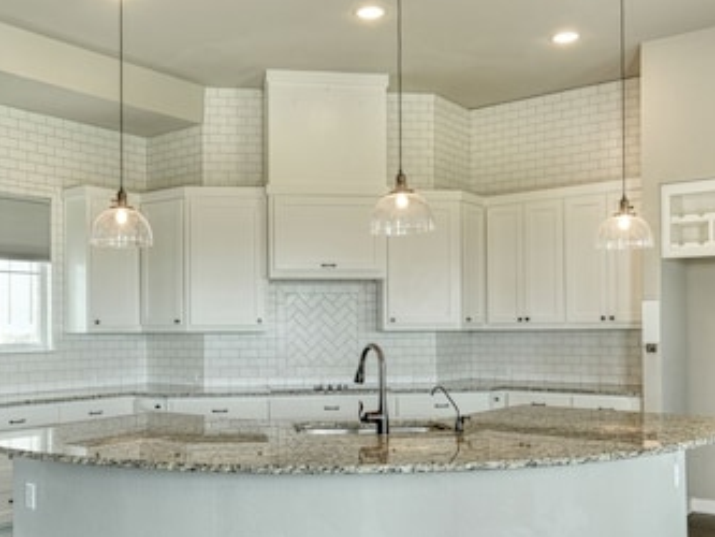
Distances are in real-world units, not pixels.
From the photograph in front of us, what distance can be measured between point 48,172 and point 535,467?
471 centimetres

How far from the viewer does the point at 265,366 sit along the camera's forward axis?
21.7 ft

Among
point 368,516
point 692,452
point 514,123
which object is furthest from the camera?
point 514,123

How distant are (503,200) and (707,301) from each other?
1.75 meters

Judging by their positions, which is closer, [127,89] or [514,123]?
[127,89]

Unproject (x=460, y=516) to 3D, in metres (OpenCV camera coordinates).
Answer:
(0.41, 0.98, 3.23)

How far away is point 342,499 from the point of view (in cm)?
317

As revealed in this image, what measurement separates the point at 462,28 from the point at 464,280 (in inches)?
80.9

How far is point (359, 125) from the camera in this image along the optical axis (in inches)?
259

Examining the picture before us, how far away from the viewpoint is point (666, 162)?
5.85m

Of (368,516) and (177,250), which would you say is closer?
(368,516)

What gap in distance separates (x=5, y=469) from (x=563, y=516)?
3789 mm

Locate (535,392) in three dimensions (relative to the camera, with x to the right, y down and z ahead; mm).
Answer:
(1385, 968, 6437)

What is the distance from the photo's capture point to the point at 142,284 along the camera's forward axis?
6.57 m

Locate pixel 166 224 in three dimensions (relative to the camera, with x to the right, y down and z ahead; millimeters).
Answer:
(-1514, -344, 6485)

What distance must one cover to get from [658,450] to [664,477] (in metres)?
0.78

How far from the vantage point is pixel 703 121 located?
5.74 metres

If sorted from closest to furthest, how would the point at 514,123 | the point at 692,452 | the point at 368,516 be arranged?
the point at 368,516
the point at 692,452
the point at 514,123

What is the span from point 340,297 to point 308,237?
0.69m

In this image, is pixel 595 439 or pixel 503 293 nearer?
pixel 595 439

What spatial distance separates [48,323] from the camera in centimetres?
621

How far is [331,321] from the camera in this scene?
676 cm

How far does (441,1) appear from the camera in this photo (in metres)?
5.19
